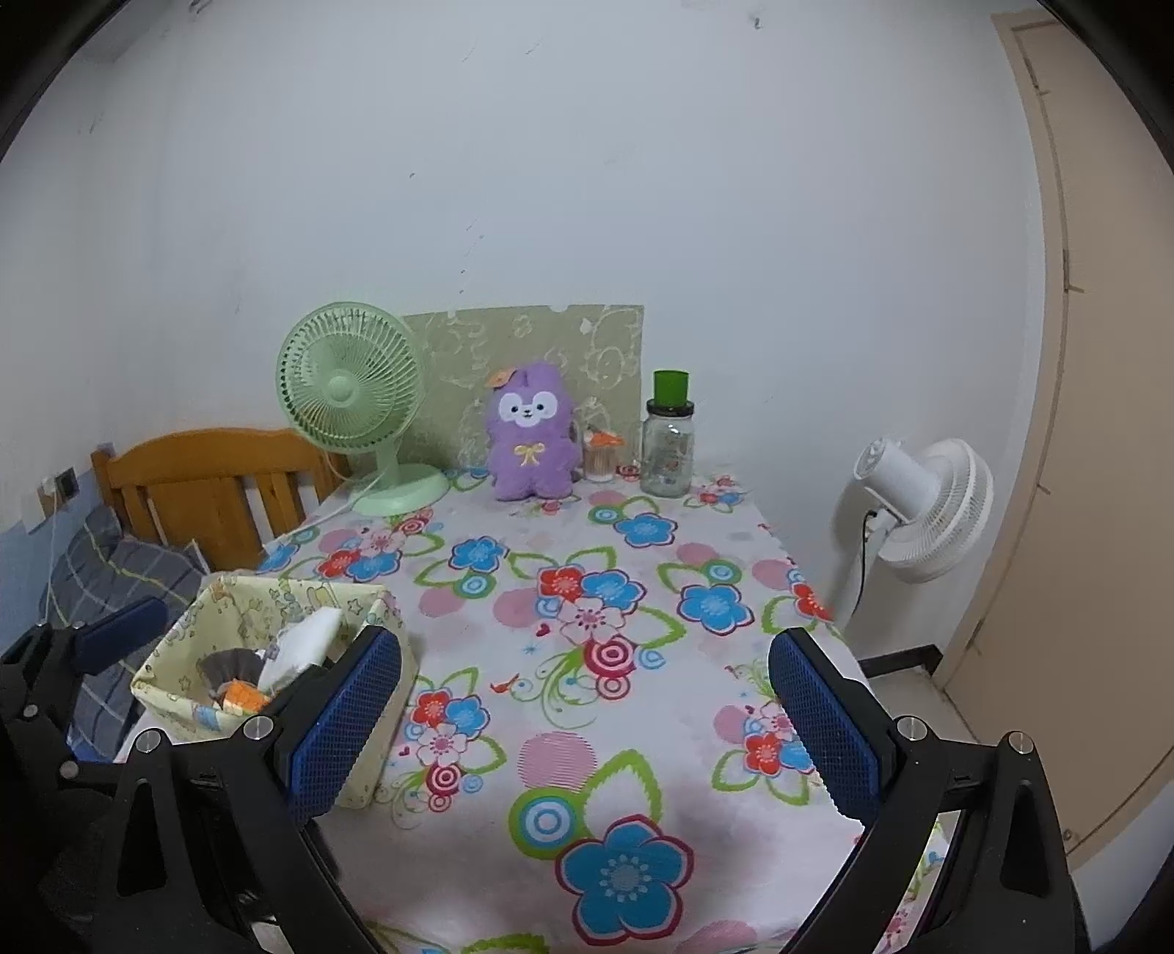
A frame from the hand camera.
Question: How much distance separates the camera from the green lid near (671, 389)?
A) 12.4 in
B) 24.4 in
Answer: B

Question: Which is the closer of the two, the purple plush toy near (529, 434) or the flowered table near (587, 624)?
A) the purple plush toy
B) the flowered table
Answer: B

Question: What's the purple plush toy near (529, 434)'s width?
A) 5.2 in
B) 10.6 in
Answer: A

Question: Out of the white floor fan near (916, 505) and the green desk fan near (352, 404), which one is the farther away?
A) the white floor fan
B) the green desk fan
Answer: A

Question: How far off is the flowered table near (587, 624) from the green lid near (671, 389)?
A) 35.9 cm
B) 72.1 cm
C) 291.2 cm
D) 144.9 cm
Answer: A

